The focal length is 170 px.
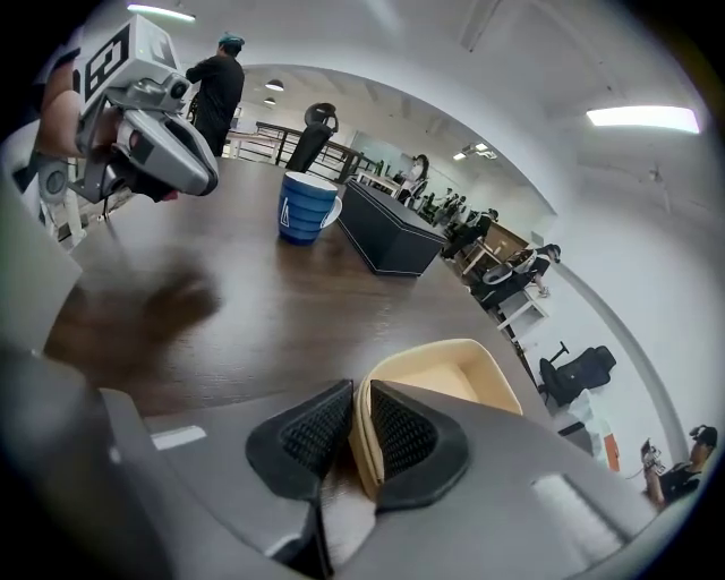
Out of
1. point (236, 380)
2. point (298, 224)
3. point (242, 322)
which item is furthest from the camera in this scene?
point (298, 224)

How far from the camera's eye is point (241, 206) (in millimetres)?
273

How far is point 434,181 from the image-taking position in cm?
444.5

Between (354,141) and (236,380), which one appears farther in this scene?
(354,141)

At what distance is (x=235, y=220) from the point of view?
23.5cm

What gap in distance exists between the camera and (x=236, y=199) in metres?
0.28

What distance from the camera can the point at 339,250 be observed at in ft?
0.98

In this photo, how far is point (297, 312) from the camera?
17.4 cm

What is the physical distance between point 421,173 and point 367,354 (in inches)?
144.88

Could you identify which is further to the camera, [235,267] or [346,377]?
[235,267]

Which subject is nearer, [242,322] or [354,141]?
[242,322]

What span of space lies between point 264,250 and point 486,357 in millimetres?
310

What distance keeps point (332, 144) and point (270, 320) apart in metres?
3.53

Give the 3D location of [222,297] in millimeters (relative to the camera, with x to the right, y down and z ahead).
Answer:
(-141, 6, 143)

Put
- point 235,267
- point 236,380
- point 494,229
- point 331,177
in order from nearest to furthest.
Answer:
point 236,380, point 235,267, point 331,177, point 494,229

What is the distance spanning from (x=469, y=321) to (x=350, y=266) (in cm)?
27.3

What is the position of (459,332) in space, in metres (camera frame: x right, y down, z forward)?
(0.174, 0.074, 0.281)

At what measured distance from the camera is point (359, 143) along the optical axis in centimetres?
375.6

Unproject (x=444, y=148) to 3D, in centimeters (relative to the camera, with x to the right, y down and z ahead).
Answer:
(237.5, -416.5, 384.3)

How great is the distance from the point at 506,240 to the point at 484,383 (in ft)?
15.62

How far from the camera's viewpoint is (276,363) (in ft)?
0.42

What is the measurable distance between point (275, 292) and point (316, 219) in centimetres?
12.2

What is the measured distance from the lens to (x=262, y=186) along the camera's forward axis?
1.266ft
